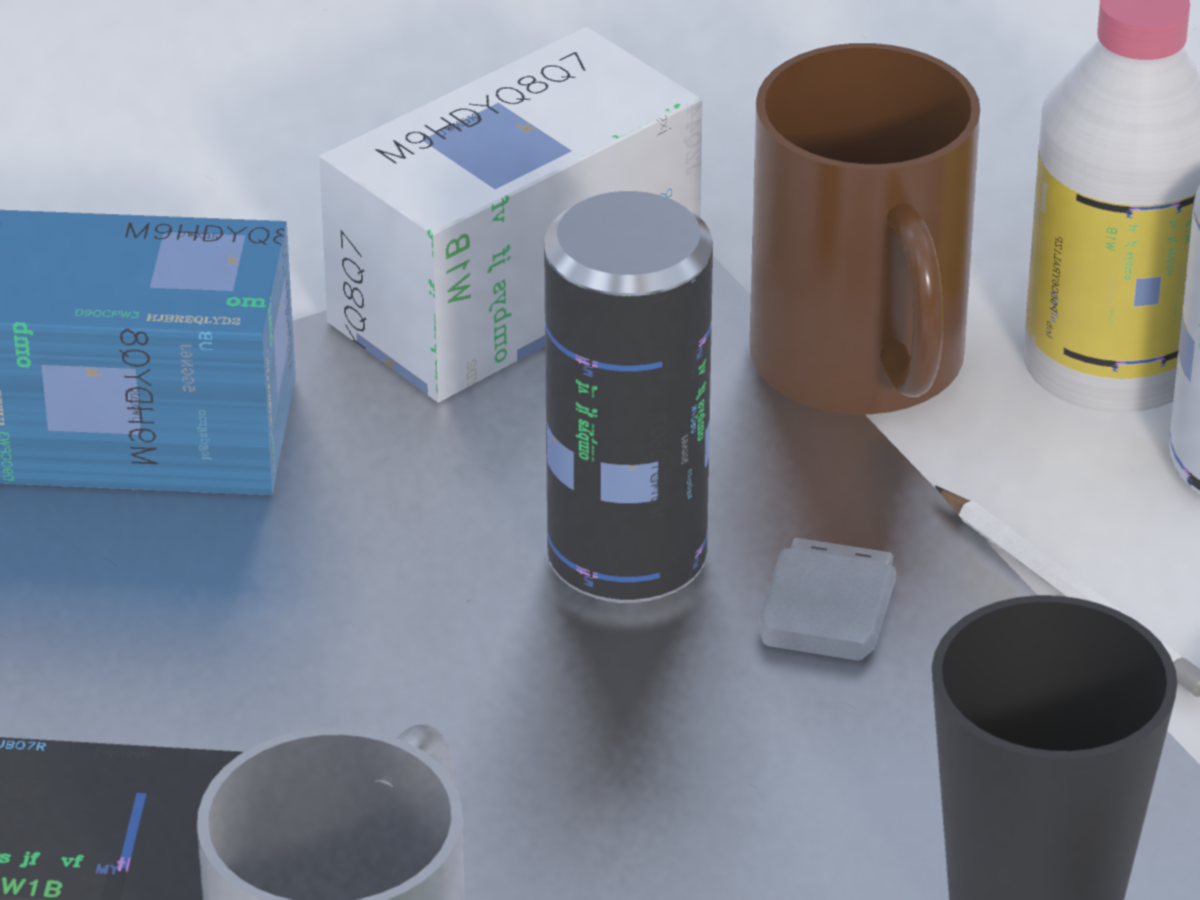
Q: From the camera, how far is the bottle located at (1115, 213) (feet)?
A: 4.8 feet
Q: depth of the plug located at (827, 599)
(Unit: feet)
A: 4.7 feet
Q: How far does the camera sit from the pencil located at (1050, 571) (feet)?
A: 4.7 feet
Q: What distance is the can located at (627, 395) from the camera at (feet)?
A: 4.5 feet
Q: Can you tell if the spot at pixel (846, 536) is closer to the camera than the spot at pixel (345, 67)?
A: yes
Q: Using depth, how far is the can located at (627, 395) from the plug located at (827, 599) (feet)?
A: 0.3 feet
Q: Estimate the camera's range to the spot at pixel (485, 505). (Unit: feet)
A: 4.9 feet
